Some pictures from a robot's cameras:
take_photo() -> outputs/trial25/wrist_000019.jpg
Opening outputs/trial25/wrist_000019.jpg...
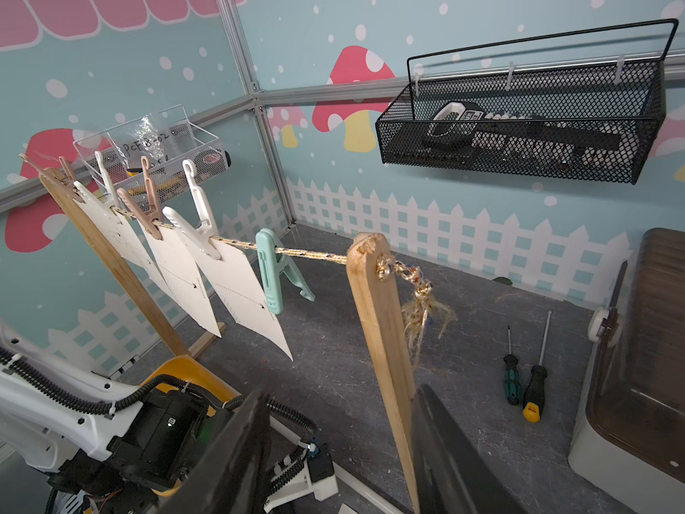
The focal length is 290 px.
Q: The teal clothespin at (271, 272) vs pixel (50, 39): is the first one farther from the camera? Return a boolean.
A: false
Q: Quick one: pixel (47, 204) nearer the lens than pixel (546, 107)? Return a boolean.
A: false
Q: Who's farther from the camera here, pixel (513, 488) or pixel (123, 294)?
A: pixel (123, 294)
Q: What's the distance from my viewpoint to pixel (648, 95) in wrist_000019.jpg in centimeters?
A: 39.7 centimetres
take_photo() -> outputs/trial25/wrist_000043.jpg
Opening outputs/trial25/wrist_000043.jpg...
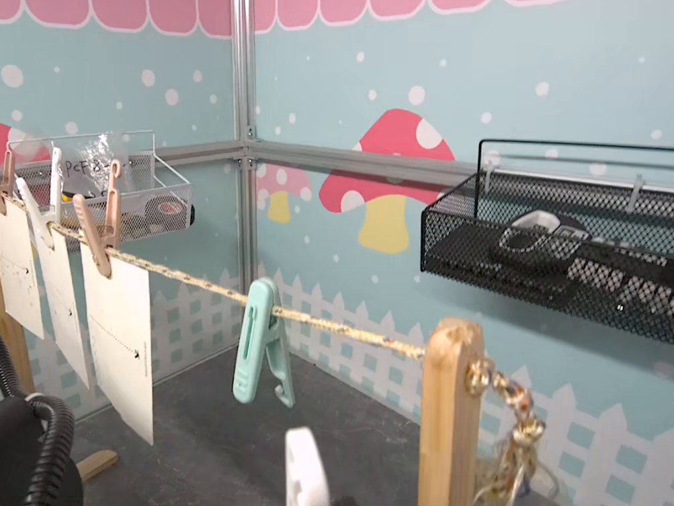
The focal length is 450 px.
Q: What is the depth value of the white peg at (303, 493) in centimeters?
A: 8.2 centimetres
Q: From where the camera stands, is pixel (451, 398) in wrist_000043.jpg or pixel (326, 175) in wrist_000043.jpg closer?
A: pixel (451, 398) in wrist_000043.jpg
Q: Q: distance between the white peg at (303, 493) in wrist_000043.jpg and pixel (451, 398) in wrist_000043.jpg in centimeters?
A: 8.7 centimetres
